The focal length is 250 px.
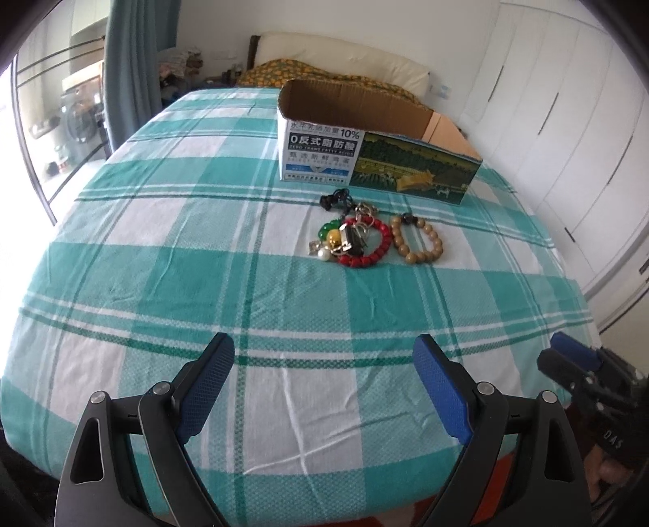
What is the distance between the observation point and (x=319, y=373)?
162mm

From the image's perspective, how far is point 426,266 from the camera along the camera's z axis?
245 mm

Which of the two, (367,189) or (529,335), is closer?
(529,335)

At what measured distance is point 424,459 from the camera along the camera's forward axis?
0.128 meters

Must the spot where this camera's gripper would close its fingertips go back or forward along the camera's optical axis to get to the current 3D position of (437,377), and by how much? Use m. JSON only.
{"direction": "back", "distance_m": 0.046}

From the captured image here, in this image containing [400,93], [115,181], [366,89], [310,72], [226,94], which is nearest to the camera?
[115,181]

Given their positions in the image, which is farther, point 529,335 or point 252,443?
point 529,335

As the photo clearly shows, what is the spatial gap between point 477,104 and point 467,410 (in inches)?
122.27

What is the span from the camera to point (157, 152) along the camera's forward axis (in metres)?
0.299

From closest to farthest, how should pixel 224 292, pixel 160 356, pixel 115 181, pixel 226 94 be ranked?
pixel 160 356, pixel 224 292, pixel 115 181, pixel 226 94

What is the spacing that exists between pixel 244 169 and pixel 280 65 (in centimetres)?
199.2

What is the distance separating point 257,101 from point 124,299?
551mm

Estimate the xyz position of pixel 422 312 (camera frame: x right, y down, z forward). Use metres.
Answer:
(0.089, 0.039, 0.209)

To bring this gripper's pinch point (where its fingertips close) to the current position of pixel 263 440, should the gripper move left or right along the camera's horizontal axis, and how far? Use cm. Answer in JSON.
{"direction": "left", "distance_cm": 3.6}

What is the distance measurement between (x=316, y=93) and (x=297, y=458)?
0.486 m

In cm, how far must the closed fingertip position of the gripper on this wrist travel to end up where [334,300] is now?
7.1

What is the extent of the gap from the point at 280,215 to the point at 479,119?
287.9 cm

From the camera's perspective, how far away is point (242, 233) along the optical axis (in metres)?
0.227

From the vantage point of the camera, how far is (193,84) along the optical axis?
1638 mm

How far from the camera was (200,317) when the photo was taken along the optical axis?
0.552 feet

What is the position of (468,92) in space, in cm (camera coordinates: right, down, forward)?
(166.5, -200.8, 196.4)

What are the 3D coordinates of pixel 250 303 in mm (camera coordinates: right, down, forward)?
(-55, 27, 185)

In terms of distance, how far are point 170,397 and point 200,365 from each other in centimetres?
2.0

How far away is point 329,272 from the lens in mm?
217

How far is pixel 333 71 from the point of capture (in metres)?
1.725

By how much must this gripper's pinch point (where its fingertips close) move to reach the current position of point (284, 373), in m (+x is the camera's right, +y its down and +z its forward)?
(-0.025, 0.036, 0.026)

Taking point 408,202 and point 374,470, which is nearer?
point 374,470
